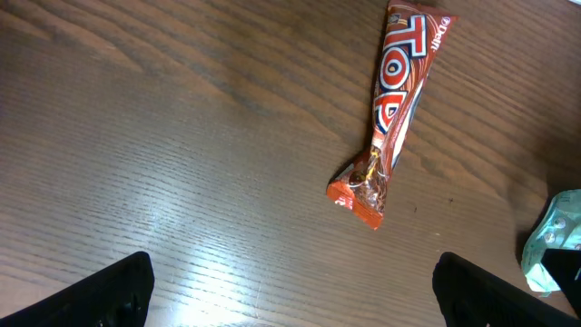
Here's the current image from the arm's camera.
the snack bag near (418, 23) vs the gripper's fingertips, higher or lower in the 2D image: higher
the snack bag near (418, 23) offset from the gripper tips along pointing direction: 168 millimetres
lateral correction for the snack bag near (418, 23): right
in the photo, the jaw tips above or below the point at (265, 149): below
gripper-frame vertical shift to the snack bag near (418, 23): 71 millimetres up
